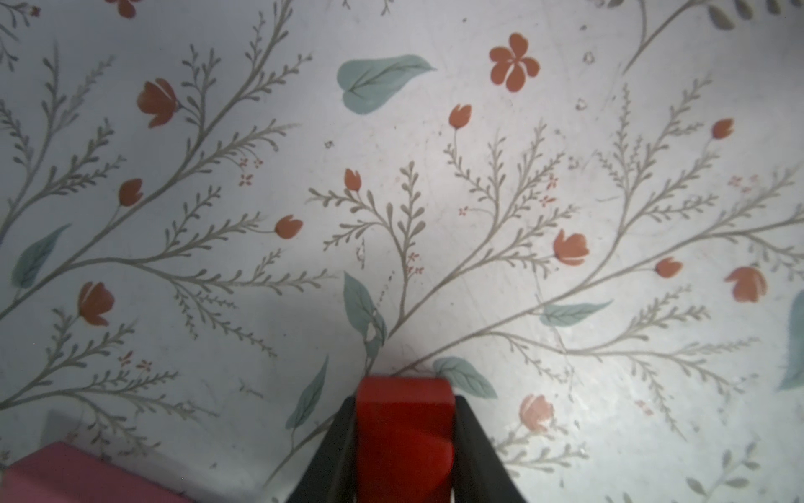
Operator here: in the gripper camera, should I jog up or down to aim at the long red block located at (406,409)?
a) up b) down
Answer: a
